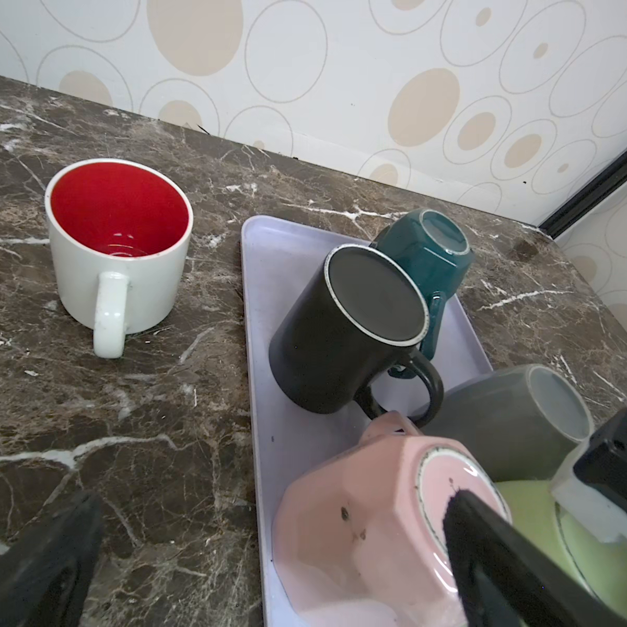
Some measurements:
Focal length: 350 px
toward the white mug at (116, 207), the camera-relative depth direction for the pink mug at (357, 532): farther
Since the white mug at (116, 207) won't move, the pink mug at (357, 532) must go to the left in the image to meet it.
Best lateral move for the gripper to clear the green mug at (423, 240): left.
The answer for where the white mug at (116, 207) is vertically in the image relative to the pink mug at (357, 532) is up.
The vertical direction in the image that takes the gripper away from the green mug at (423, 240) is down.
